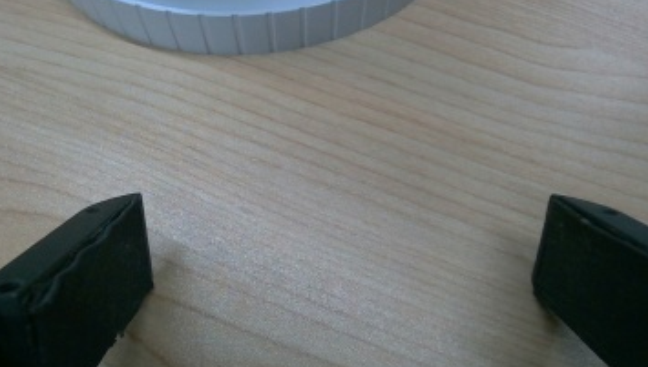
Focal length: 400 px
Q1. camera to the spot at x=247, y=358 distance pls
[centimeters] Leave out the unit.
A1. 8.8

Q2. Along the viewing direction, how far away is the spot at x=491, y=227 (centimeters)? Leave out the unit.
A2. 10.5

Q3. Where along the depth axis is the spot at x=482, y=64, counting from the camera (centimeters)? Leave out the unit.
A3. 13.0

Q4. the camera and the spot at x=480, y=218 more than 7 cm apart? Answer yes or no.
A4. yes

Q5. Any idea how far the spot at x=247, y=358 is from the spot at x=64, y=143 (centimeters)? Leave out the unit.
A5. 8.0

Q6. At what distance from the camera does the spot at x=353, y=156 appear (centimeters)? Leave out the unit.
A6. 11.2

Q7. Report the depth value at the spot at x=64, y=143. [centimeters] Leave out the unit.
A7. 11.1

Q8. Work out how far the spot at x=446, y=121 is from the camera's viewpoint. [centimeters] Leave out the unit.
A8. 11.9

